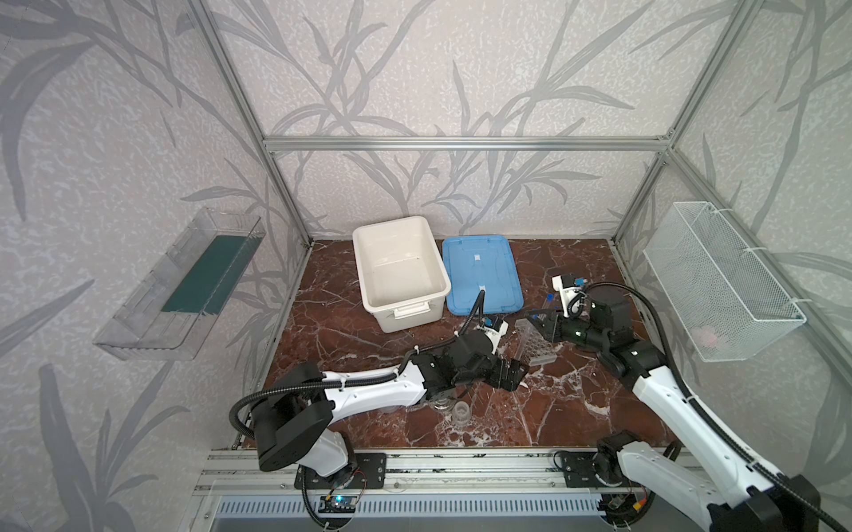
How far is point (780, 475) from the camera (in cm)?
40.3
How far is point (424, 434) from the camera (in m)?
0.808
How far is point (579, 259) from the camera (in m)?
1.182
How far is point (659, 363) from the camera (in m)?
0.539
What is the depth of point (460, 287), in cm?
108.2
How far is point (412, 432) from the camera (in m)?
0.811
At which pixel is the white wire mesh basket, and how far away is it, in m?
(728, 300), 0.645 m
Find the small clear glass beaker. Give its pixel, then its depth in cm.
(461, 418), 82.4 cm
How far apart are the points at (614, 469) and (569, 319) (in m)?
0.312
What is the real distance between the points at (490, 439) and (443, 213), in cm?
74.7
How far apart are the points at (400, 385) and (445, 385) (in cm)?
9.5
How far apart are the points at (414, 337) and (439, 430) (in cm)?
26.8
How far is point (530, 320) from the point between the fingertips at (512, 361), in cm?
11.5
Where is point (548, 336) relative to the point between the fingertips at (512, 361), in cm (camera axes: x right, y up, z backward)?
5.4, 8.3, 10.5
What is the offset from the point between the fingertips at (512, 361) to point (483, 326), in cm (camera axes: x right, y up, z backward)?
-7.8, 10.0, 7.9
